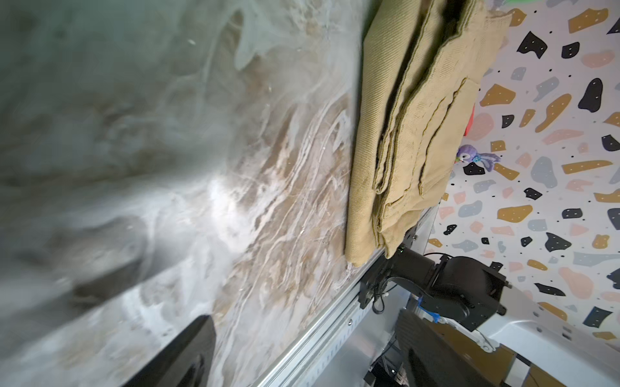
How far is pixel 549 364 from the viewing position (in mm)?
269

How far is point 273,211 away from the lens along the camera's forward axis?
0.15m

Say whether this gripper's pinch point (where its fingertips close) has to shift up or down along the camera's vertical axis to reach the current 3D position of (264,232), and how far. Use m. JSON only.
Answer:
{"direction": "up", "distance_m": 0.028}

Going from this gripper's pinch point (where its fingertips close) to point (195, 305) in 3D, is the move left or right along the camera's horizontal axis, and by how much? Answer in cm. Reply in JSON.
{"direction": "left", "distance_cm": 6.5}

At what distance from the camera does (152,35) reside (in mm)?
76

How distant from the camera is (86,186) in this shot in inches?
3.01

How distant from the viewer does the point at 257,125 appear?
118 millimetres

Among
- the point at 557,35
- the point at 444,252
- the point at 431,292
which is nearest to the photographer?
the point at 431,292

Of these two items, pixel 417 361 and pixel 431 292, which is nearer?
pixel 417 361

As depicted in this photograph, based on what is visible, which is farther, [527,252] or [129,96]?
[527,252]

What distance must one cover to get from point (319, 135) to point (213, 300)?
0.408ft

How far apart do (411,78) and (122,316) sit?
0.741ft

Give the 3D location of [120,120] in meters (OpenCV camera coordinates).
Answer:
(-0.067, -0.026, 0.077)

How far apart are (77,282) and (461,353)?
4.395ft

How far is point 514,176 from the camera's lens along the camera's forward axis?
479 millimetres

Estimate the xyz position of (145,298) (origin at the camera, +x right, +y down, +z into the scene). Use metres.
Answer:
(-0.078, 0.046, 0.104)

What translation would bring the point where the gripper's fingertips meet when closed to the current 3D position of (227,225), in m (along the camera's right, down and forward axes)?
(-0.046, -0.035, 0.030)

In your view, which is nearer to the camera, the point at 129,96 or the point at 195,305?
the point at 129,96

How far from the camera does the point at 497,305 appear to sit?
0.924 feet

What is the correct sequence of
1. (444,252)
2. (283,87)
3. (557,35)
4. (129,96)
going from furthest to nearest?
(444,252) > (557,35) > (283,87) > (129,96)

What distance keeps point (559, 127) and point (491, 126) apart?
0.329 feet

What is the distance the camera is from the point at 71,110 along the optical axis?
2.68 inches

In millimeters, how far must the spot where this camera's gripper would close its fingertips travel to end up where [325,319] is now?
211

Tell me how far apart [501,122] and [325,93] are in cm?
51.8

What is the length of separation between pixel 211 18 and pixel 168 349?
4.58 inches

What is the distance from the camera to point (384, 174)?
201 millimetres

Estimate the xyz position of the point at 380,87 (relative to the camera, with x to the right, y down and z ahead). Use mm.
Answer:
(55, -77, 162)
